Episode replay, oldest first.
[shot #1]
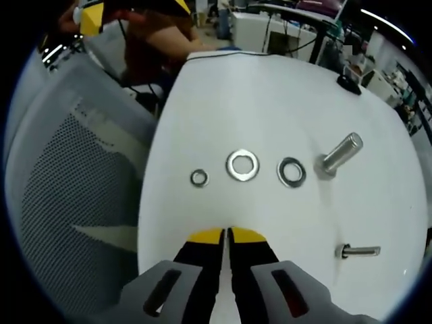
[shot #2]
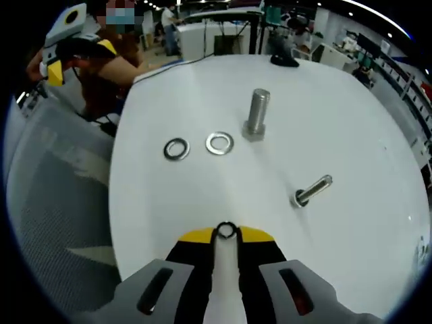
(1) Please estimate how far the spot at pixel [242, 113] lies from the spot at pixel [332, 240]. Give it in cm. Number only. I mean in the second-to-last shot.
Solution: 19.7
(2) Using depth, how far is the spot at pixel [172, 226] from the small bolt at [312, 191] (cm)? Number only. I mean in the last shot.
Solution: 13.8
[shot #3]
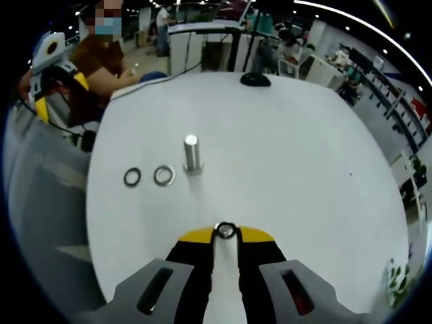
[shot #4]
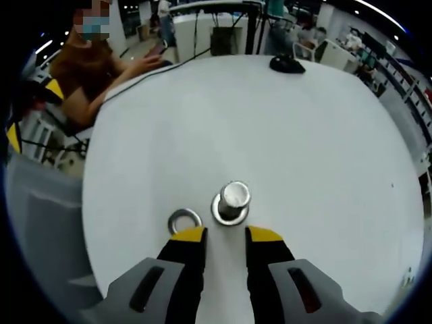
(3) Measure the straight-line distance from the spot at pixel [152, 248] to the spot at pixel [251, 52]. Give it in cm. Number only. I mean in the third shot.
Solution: 224.1
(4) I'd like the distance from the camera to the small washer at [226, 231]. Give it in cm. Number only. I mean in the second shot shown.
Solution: 12.9
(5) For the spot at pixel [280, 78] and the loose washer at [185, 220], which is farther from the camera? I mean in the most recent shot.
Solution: spot at pixel [280, 78]
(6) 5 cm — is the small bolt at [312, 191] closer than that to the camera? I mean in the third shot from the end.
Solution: Nope.
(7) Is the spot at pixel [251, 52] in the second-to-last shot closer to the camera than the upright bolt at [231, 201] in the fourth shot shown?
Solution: Nope.
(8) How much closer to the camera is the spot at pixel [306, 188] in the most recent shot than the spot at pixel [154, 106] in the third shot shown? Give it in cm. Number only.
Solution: 15.0
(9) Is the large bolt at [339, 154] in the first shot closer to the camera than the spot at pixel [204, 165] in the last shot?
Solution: Yep.
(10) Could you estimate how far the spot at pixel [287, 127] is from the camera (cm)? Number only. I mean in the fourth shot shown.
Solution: 19.2
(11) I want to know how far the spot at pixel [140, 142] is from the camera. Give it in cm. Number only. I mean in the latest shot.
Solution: 17.9
